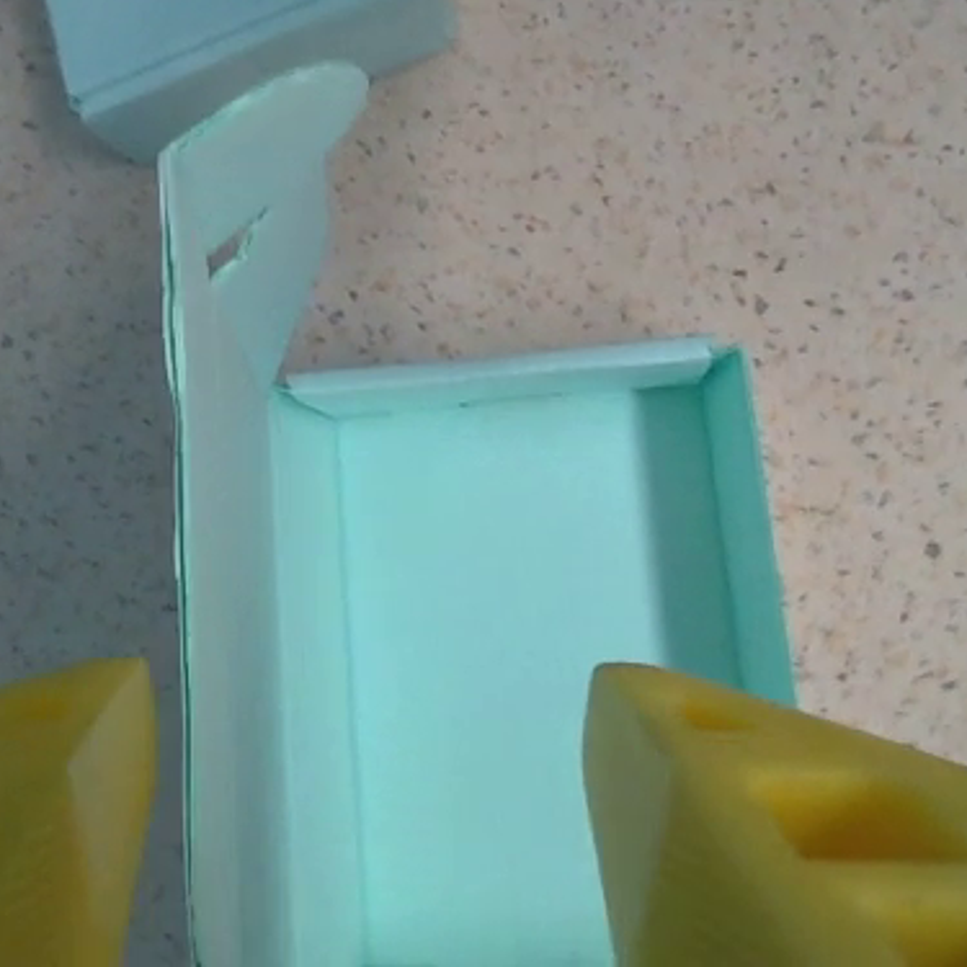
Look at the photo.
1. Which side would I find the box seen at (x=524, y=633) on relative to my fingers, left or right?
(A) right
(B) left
(A) right
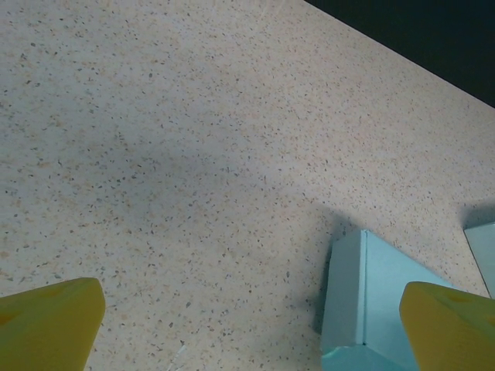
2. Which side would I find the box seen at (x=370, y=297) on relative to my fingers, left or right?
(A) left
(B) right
(B) right
